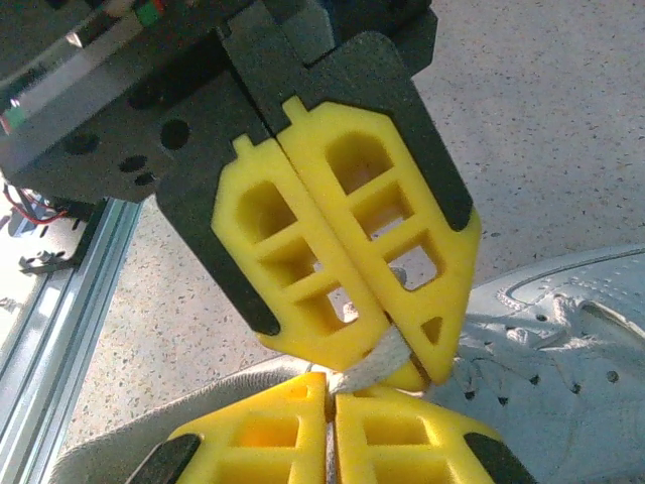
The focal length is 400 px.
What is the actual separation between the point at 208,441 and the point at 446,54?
1.314 feet

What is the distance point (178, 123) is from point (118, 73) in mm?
14

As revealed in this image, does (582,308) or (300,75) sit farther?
(582,308)

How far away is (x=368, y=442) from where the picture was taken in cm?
7.1

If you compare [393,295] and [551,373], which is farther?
[551,373]

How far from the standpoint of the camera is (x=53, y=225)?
1.301 feet

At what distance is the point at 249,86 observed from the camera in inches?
2.86

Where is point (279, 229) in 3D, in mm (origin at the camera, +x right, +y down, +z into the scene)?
(-10, -4, 90)

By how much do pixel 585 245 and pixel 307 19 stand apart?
0.226m

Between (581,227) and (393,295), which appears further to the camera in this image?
(581,227)

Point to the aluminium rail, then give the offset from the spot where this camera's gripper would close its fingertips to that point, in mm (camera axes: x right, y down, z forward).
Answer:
(60, 301), offset (-229, 14, 246)

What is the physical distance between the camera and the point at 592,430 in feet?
0.428

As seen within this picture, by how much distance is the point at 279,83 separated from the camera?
0.072 meters

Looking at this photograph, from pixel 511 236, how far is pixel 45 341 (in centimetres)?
36.1

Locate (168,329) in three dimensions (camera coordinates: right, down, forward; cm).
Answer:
(-11.3, 6.1, 28.7)

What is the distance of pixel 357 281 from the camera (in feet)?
0.260

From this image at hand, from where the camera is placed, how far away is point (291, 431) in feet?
0.230

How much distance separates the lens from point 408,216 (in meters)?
0.082

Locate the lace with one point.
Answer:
(376, 359)

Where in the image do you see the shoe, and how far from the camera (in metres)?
(565, 332), 0.142 metres
